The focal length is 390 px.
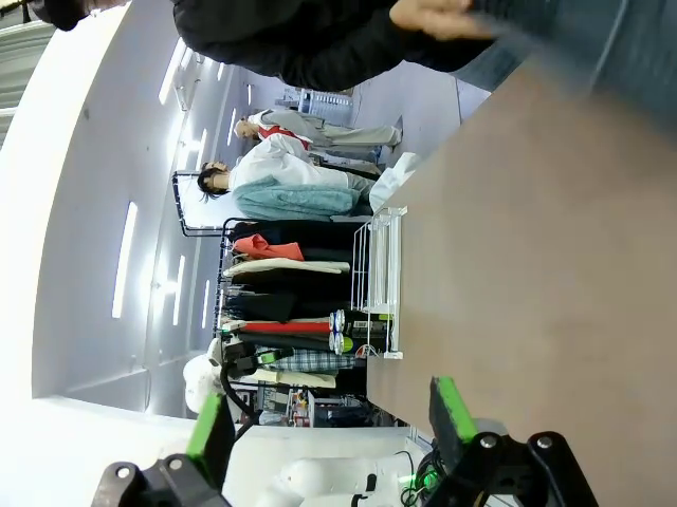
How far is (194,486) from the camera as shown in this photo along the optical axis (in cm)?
8.4
